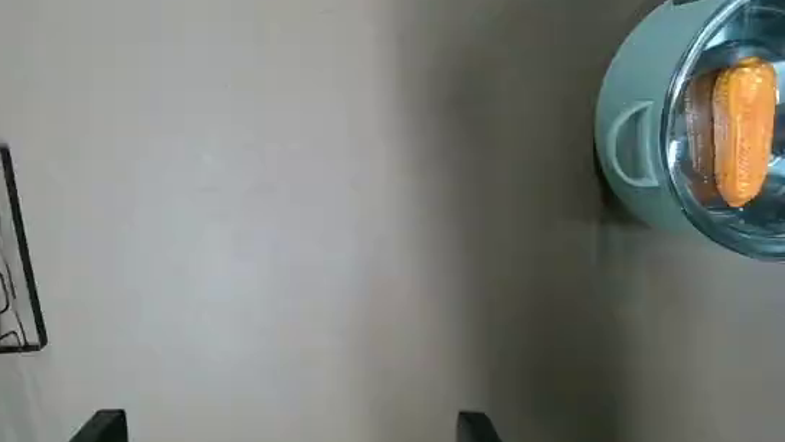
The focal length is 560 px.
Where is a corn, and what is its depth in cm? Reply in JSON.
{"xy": [745, 93], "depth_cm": 48.7}
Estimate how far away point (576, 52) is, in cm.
55.7
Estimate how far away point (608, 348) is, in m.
0.628
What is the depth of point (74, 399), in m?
0.650
